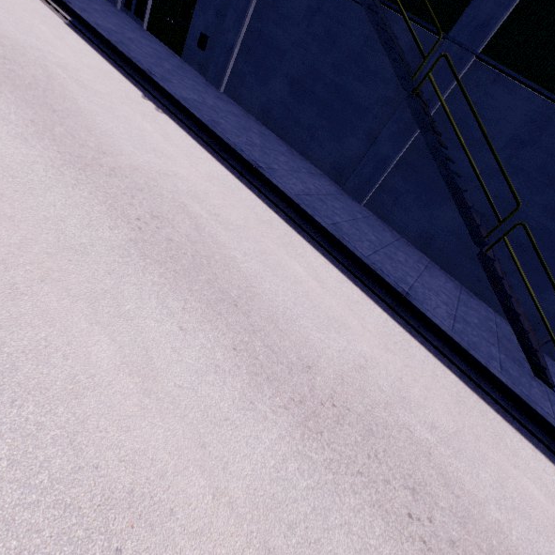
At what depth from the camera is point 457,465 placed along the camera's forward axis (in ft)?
13.2

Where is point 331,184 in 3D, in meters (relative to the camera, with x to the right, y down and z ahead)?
(1.94, -3.36, 11.02)

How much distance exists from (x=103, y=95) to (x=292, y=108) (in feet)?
22.6

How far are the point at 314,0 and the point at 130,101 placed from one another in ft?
24.8

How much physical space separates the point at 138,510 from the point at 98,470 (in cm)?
40

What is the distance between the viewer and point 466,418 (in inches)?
194

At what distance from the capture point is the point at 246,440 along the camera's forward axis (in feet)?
9.23

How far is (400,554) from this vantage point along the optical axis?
9.01 feet

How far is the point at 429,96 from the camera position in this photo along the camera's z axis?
9171 millimetres

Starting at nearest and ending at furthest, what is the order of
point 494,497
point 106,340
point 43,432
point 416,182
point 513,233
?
point 43,432 < point 106,340 < point 494,497 < point 513,233 < point 416,182

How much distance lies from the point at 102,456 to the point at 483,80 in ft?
38.5

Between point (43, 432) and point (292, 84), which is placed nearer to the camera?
point (43, 432)

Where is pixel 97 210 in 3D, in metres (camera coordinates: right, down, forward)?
(-2.47, -0.91, 4.13)

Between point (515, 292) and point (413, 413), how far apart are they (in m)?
7.38

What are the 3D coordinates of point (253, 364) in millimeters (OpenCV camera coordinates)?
(-290, 1037, 3523)

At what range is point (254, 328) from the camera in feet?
13.1

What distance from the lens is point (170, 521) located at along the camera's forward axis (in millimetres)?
2103

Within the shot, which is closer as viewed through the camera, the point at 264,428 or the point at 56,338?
the point at 56,338

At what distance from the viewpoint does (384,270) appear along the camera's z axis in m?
7.28

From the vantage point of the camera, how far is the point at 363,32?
992cm

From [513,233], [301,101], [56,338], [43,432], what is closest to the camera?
[43,432]

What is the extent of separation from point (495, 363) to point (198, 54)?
15.9m

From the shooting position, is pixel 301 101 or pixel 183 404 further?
pixel 301 101
